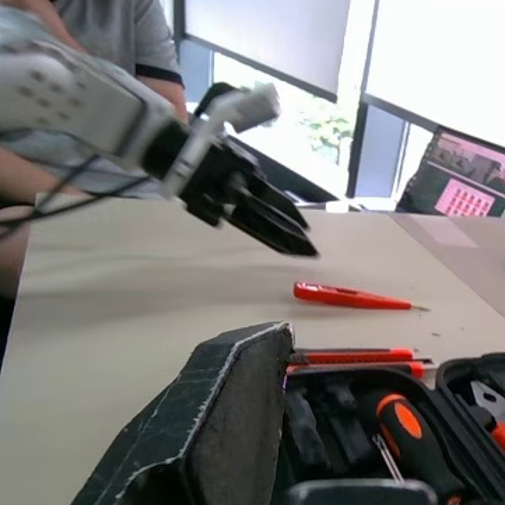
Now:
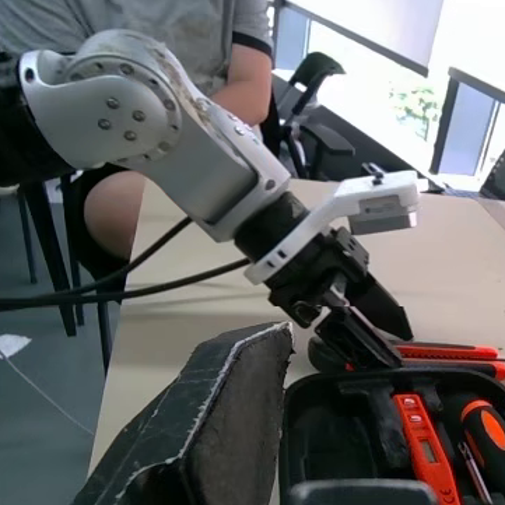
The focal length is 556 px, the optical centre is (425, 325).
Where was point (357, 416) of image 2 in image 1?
hidden
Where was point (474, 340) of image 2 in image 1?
[389, 343]
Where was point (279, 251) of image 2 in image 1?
moved
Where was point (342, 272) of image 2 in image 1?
moved
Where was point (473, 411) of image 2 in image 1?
[387, 405]
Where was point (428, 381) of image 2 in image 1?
[342, 380]
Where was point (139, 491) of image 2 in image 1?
on the gripper
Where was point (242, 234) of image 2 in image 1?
moved
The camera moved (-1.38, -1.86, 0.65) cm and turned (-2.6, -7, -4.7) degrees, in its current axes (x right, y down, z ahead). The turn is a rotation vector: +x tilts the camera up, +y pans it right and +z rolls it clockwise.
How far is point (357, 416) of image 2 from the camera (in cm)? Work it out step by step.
Match in image 1: hidden, so can't triangulate
Depth ~ 31.8 cm
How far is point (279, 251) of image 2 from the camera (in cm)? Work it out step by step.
Match in image 1: it moved, so can't triangulate
Depth ~ 31.5 cm
